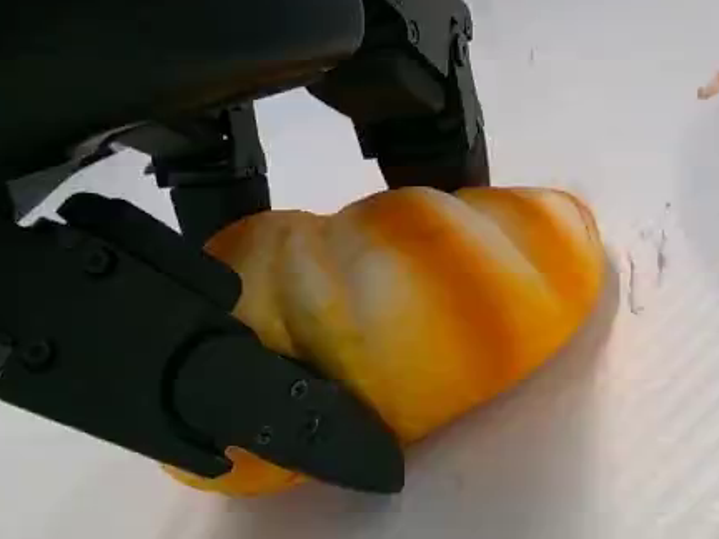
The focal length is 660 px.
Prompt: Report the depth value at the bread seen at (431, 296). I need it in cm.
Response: It's about 11.4 cm away.

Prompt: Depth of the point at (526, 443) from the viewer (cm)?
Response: Looks like 12.3 cm.

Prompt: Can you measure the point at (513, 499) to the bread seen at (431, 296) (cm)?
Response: 3.8 cm or so.

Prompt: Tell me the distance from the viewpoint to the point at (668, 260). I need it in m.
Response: The depth is 0.138 m.

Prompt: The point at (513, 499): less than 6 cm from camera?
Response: no

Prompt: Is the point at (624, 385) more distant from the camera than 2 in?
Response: yes

